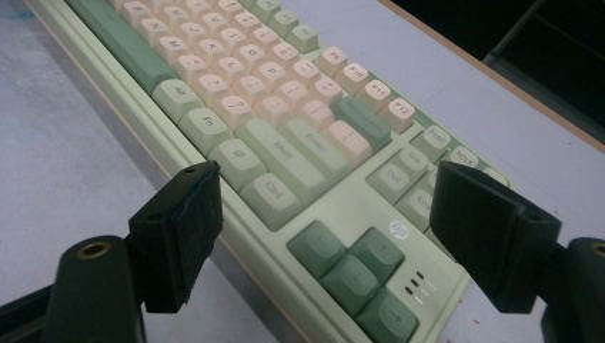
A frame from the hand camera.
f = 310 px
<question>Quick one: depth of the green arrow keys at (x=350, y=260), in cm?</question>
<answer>Around 12.2cm.</answer>
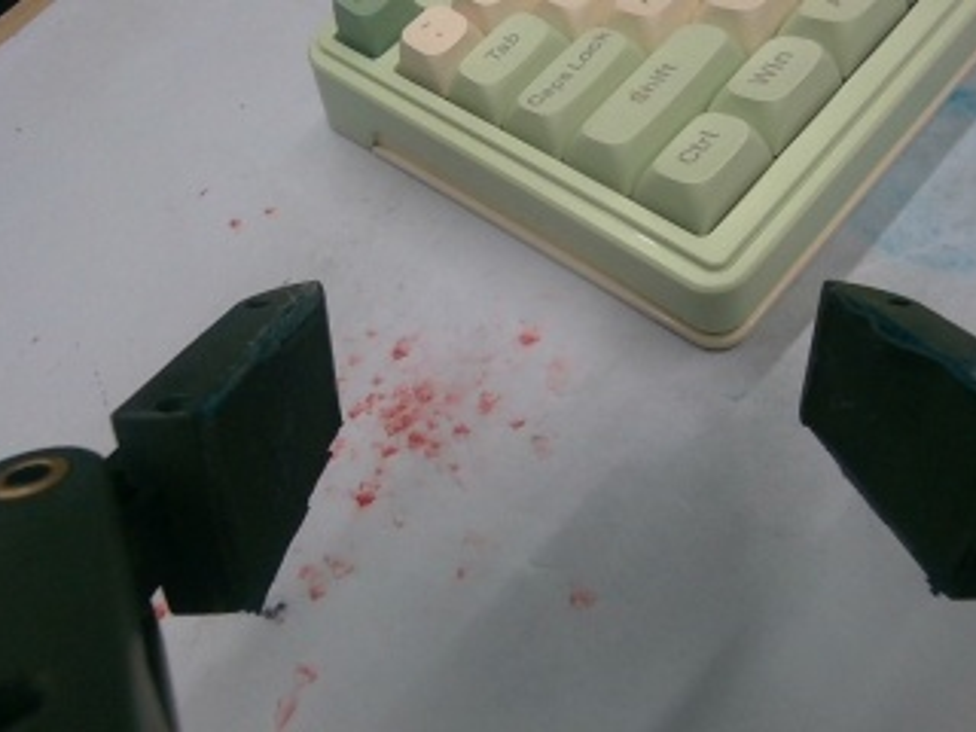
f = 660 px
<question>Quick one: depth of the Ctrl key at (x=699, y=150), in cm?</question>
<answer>Around 12.5cm.</answer>
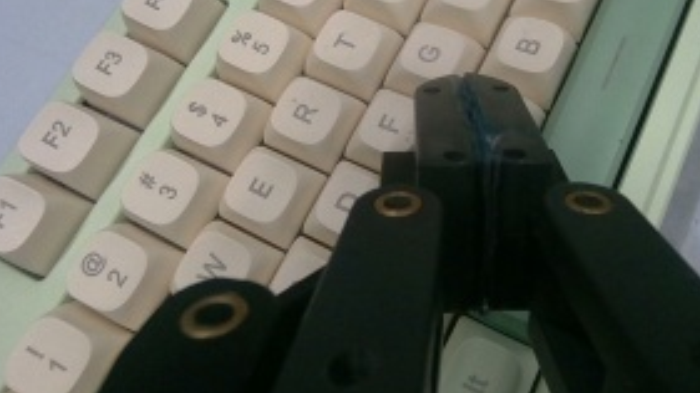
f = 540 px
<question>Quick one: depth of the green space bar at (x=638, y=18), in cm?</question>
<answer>Around 11.7cm.</answer>
